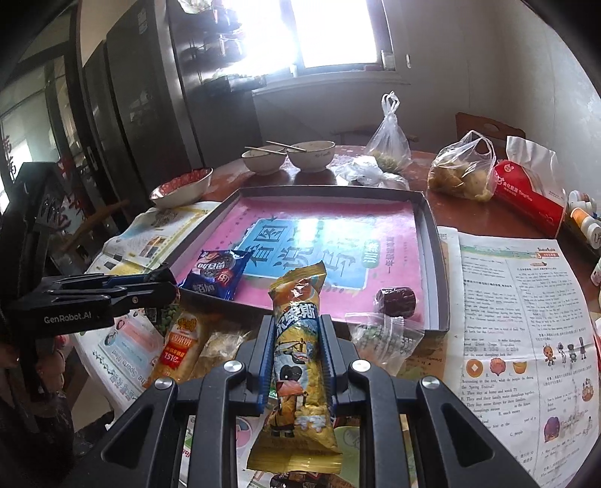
the point at x=282, y=403 camera distance (mm): 81
the point at x=157, y=225 to the point at x=325, y=210 dist (mm): 365
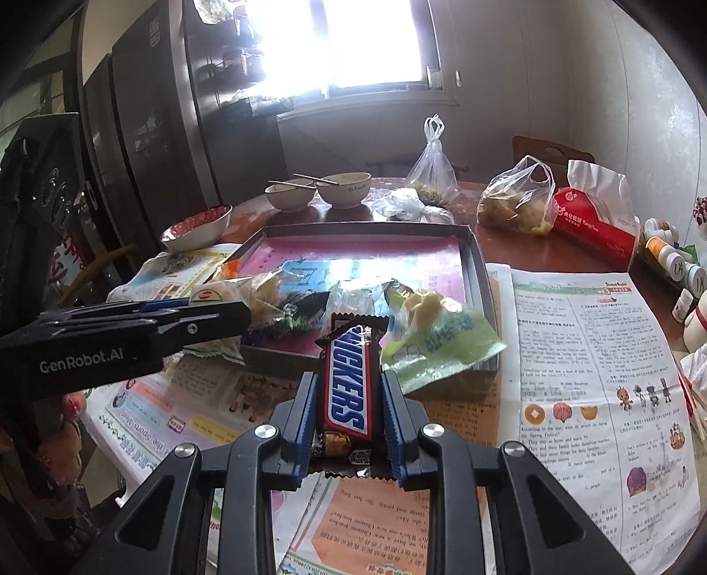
the point at x=203, y=189 camera distance (mm): 822
the point at x=256, y=401 to the point at x=311, y=83 dist (mm): 1516
